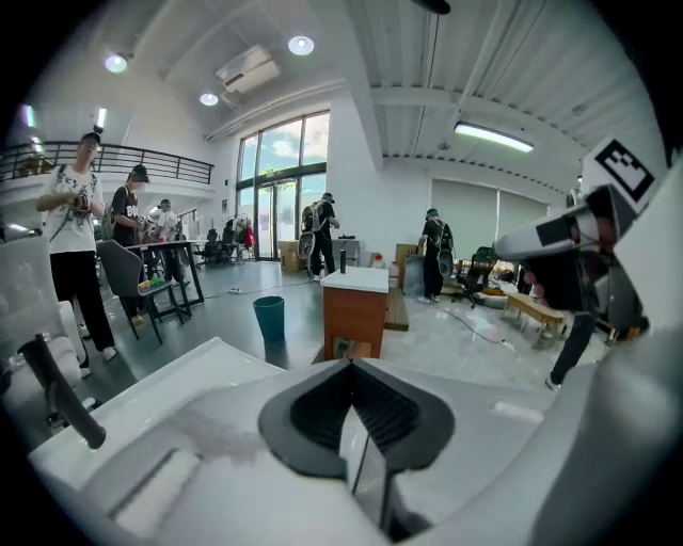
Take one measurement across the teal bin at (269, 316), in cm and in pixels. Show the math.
Real size ≈ 18.4 cm
Edge pixels: (257, 319), (284, 319)
Size in the image = 284 - 257 = 27 px
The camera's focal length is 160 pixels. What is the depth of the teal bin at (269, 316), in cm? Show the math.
Distance from the camera = focal length × real size / size in the image = 160 × 18.4 / 27 = 109.0 cm
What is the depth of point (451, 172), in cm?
266.0
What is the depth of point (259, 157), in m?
3.924
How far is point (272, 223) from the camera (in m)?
4.234
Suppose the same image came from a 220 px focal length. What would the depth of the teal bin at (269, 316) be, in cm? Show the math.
Distance from the camera = focal length × real size / size in the image = 220 × 18.4 / 27 = 149.9 cm
